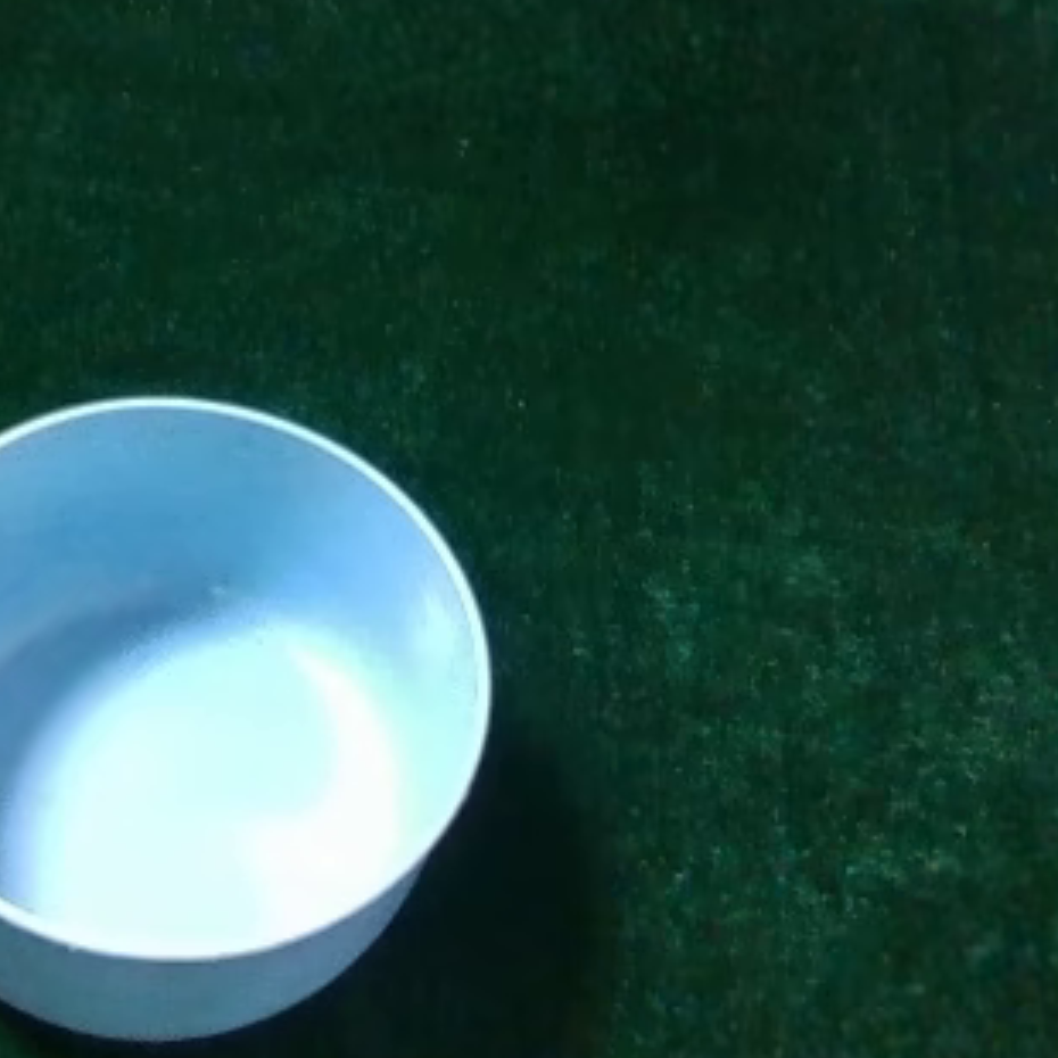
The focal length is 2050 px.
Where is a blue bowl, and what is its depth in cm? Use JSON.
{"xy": [172, 708], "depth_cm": 42.0}
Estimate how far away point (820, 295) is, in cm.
52.5
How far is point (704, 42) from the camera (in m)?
0.585
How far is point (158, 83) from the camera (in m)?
0.544
